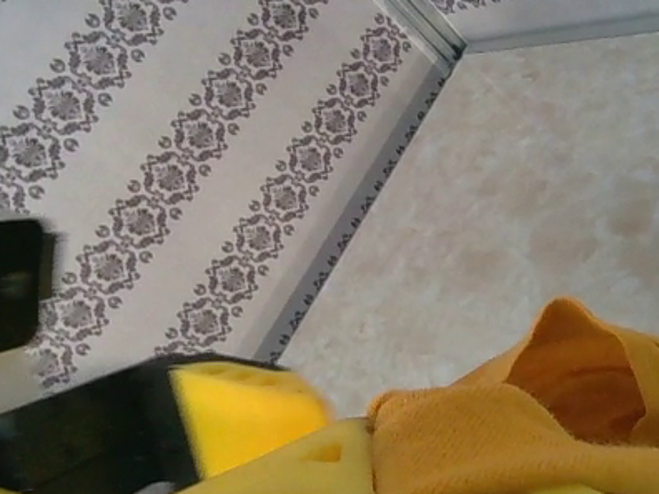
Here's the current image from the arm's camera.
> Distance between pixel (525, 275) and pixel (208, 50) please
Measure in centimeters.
44.0cm
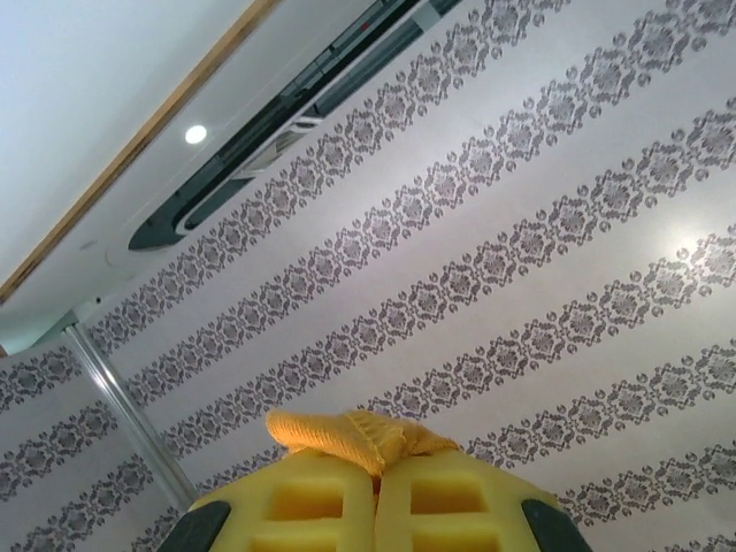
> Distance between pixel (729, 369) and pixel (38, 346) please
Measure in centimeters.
116.5cm
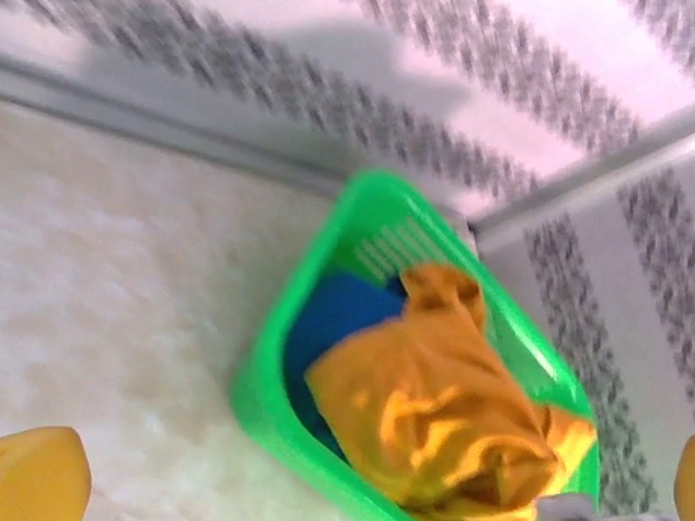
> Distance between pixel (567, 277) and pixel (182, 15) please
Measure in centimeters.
54.2cm
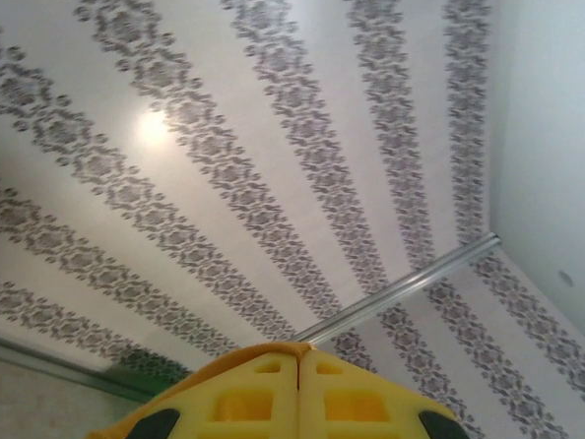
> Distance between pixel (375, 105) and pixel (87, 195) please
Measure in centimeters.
43.5cm
